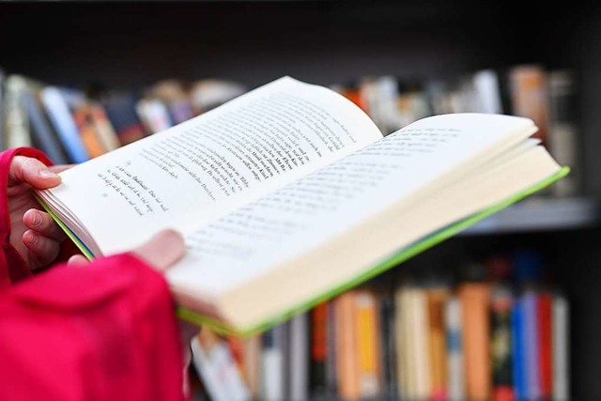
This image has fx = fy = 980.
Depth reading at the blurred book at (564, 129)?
146.9 centimetres

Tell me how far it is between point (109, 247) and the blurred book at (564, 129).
88.7 centimetres

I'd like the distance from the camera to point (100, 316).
65.8 centimetres

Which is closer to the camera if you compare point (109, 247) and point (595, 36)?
point (109, 247)

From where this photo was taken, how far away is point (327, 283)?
69.2 centimetres

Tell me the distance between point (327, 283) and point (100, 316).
15.9 centimetres

